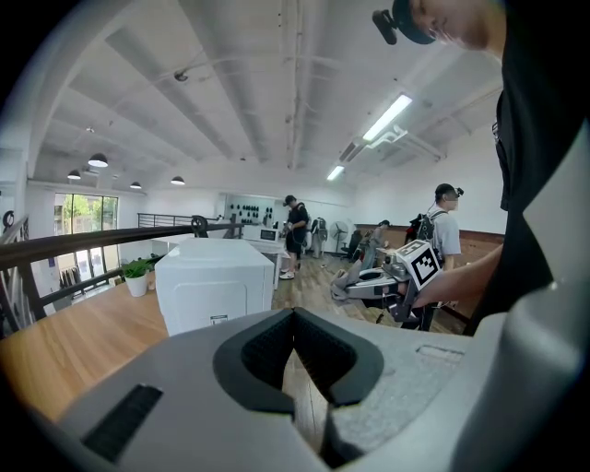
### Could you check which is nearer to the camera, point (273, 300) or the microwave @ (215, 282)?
The microwave @ (215, 282)

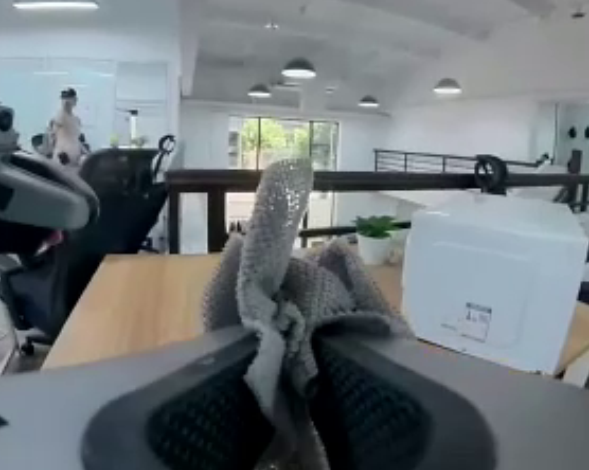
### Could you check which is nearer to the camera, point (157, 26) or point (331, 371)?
Point (331, 371)

